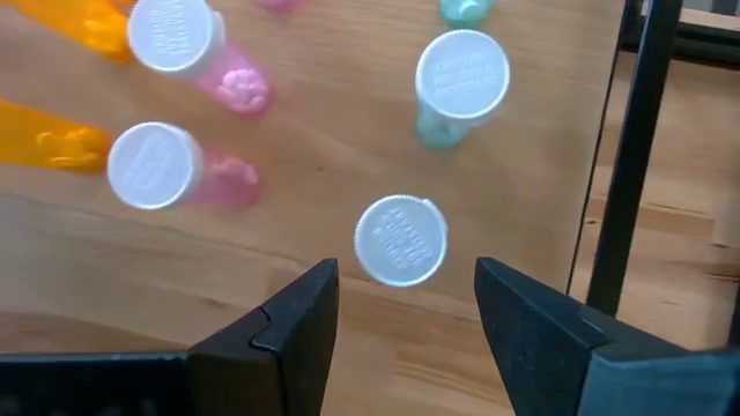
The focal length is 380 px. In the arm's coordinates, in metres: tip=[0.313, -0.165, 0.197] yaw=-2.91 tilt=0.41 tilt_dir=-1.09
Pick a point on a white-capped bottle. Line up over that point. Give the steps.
White-capped bottle: pixel (401, 238)
Going straight down, the gripper lands at: (413, 272)
Error right in the picture ≈ -0.003 m
Error up in the picture ≈ 0.011 m
Picture right, in the arm's axes = (cos(yaw), sin(yaw)) = (cos(-2.91), sin(-2.91)) = (-0.973, -0.230)
Picture up, in the arm's axes = (-sin(yaw), cos(yaw)) = (0.230, -0.973)
Move = error right × picture right + error up × picture up = -0.003 × (-0.973, -0.230) + 0.011 × (0.230, -0.973) = (0.005, -0.010) m
Target = tip + move = (0.313, -0.165) + (0.005, -0.010) = (0.318, -0.175) m
Length of the move = √(0.005² + (-0.010)²) = 0.011 m
Lined up already (within 0.02 m)? 0.011 < 0.02, so yes
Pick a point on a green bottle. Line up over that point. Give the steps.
Green bottle: pixel (461, 81)
Going straight down, the gripper lands at: (413, 272)
Error right in the picture ≈ 0.014 m
Error up in the picture ≈ 0.054 m
Picture right, in the arm's axes = (cos(yaw), sin(yaw)) = (cos(-2.91), sin(-2.91)) = (-0.973, -0.230)
Picture up, in the arm's axes = (-sin(yaw), cos(yaw)) = (0.230, -0.973)
Move = error right × picture right + error up × picture up = 0.014 × (-0.973, -0.230) + 0.054 × (0.230, -0.973) = (-0.001, -0.056) m
Target = tip + move = (0.313, -0.165) + (-0.001, -0.056) = (0.312, -0.221) m
Length of the move = √((-0.001)² + (-0.056)²) = 0.056 m
Lined up already (within 0.02 m)? 0.056 ≥ 0.02, so no
